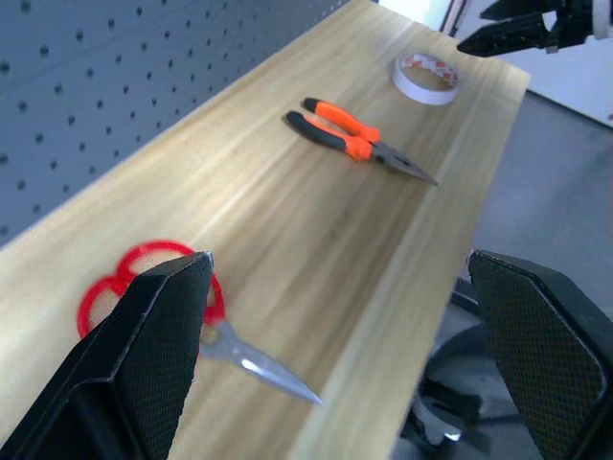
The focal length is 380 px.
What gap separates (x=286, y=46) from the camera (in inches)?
18.62

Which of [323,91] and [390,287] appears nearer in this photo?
[390,287]

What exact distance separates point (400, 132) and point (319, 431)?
0.307 meters

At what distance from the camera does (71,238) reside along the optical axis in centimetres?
27.9

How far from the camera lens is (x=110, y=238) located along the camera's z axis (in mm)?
283

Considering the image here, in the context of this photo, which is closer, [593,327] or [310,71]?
[593,327]

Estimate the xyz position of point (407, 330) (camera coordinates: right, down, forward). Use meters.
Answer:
(0.077, 0.073, 0.278)

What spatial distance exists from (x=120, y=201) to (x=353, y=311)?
205mm

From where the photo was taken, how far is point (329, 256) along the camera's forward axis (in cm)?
30.4

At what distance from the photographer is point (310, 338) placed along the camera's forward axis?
263mm

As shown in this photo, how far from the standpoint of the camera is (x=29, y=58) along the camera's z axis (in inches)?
8.58

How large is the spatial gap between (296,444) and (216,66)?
1.107 ft

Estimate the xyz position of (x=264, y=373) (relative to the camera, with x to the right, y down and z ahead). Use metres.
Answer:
(-0.025, 0.092, 0.242)

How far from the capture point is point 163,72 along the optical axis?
1.026 feet

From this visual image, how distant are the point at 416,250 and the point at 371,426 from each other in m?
0.146

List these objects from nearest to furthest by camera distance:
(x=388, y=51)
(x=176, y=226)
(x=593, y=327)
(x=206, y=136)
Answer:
(x=593, y=327)
(x=176, y=226)
(x=206, y=136)
(x=388, y=51)

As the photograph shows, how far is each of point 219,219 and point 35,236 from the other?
13.4 centimetres

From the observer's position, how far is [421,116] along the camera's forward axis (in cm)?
43.2

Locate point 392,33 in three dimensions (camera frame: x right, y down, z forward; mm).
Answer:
(129, -288, 541)

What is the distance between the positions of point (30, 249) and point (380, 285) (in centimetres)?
26.1

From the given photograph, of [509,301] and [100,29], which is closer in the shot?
[509,301]

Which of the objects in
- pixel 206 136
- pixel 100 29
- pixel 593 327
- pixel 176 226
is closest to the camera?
pixel 593 327

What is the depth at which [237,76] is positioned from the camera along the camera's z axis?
41.1 centimetres
